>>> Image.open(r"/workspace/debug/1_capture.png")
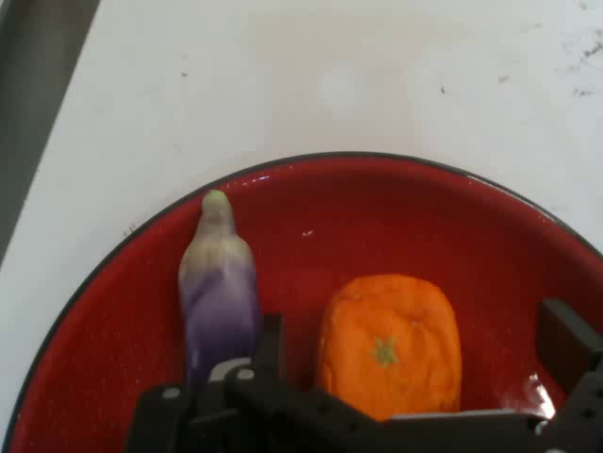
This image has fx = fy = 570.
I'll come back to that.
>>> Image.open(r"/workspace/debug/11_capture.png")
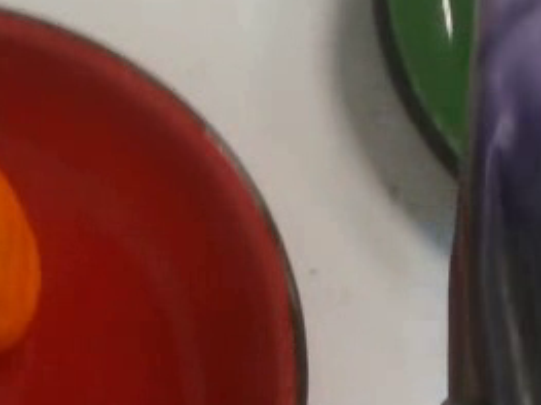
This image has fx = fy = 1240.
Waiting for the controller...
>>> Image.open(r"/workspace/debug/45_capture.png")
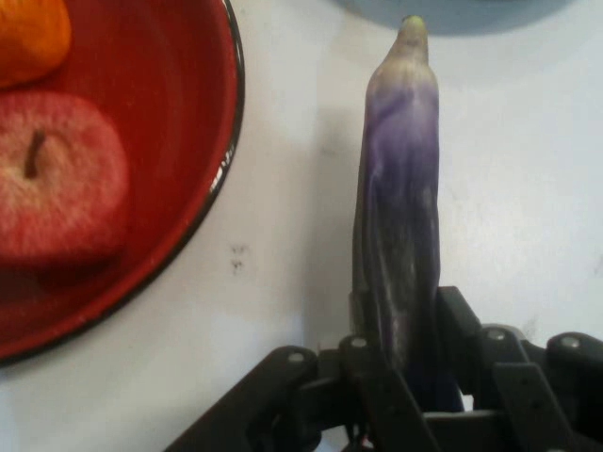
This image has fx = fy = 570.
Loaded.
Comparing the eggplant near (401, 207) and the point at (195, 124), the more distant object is the point at (195, 124).
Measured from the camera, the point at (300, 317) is 10.2 in away.
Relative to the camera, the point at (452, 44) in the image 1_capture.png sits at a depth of 11.5 in.
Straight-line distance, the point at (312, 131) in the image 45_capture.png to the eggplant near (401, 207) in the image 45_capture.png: 4.4 in.
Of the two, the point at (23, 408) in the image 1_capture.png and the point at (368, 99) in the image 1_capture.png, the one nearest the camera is the point at (23, 408) in the image 1_capture.png.
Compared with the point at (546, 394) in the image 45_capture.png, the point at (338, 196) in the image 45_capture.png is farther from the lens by 6.6 in.
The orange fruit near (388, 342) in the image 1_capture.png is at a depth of 7.5 in.
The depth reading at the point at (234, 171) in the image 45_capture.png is 10.7 in.
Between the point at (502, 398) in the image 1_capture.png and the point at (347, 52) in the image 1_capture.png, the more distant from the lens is the point at (347, 52) in the image 1_capture.png.
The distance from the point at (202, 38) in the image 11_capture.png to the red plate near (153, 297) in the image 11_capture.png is 3.9 in.
